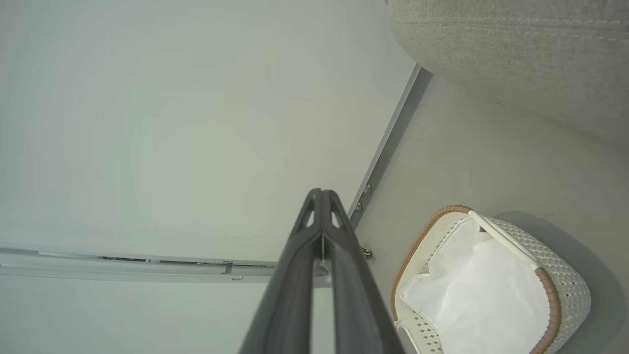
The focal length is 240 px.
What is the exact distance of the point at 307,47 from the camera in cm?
59.5

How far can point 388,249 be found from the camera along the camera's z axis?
30.64 inches

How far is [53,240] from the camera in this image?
0.737 m

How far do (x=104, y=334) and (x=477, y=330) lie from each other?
2.801ft

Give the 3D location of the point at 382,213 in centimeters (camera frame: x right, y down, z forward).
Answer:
(23.6, 12.5, 83.8)

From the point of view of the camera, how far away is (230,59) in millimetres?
579

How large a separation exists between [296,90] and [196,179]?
400mm

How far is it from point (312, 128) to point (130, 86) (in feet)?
1.510

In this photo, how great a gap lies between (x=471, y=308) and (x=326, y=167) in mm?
512

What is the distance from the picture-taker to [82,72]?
0.520 meters

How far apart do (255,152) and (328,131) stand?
22.9 cm

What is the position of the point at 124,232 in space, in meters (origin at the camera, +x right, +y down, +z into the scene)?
(-0.622, 0.180, 0.776)

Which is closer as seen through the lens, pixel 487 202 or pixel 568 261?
pixel 568 261

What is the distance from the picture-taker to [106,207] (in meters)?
0.715

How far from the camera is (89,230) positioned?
746mm

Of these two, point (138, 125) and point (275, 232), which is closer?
point (138, 125)

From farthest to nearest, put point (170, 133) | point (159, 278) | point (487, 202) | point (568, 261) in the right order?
1. point (159, 278)
2. point (170, 133)
3. point (487, 202)
4. point (568, 261)

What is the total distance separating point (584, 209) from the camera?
0.345 metres

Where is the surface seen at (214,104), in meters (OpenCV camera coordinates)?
(-0.260, -0.189, 0.624)

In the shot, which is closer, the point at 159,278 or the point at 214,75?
the point at 214,75

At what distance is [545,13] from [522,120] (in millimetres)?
390

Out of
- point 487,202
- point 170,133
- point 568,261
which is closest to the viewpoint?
point 568,261

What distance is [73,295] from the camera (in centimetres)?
63.5
